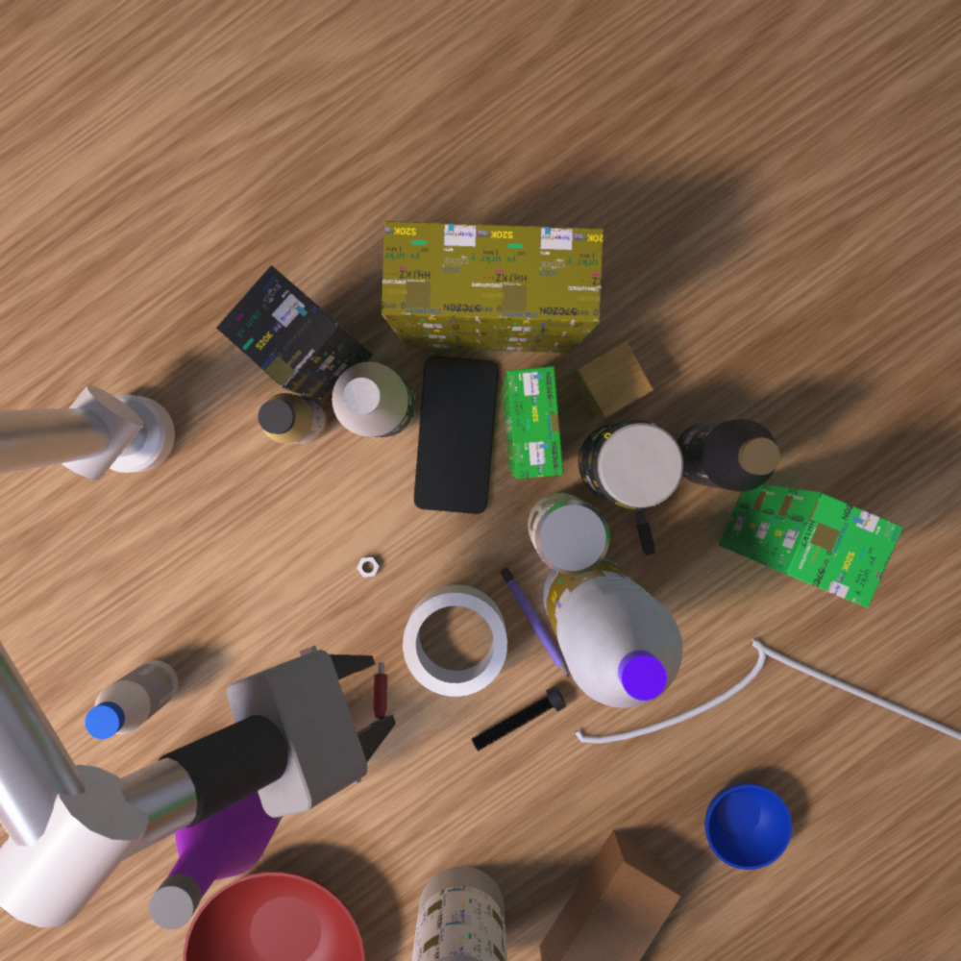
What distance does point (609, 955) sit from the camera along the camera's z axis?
0.827m

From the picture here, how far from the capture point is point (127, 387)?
87.2 cm

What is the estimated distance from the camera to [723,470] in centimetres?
74.0

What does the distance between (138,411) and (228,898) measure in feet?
1.616

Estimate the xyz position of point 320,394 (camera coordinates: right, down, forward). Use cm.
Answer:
(-14.8, -7.9, 79.8)

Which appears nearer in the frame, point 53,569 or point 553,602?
point 553,602

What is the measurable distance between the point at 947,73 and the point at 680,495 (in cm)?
49.4

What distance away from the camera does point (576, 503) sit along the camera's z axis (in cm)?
75.7

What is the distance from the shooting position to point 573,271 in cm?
64.6

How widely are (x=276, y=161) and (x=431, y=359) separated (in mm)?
251

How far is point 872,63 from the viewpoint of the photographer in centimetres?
85.9

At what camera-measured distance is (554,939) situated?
2.850 feet

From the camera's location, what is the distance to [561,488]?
87.7 centimetres

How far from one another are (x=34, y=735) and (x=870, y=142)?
2.894 feet

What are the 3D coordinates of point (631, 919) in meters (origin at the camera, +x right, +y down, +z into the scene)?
(0.144, 0.419, 0.825)

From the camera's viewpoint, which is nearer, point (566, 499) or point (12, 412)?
point (12, 412)

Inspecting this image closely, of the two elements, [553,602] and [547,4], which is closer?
[553,602]
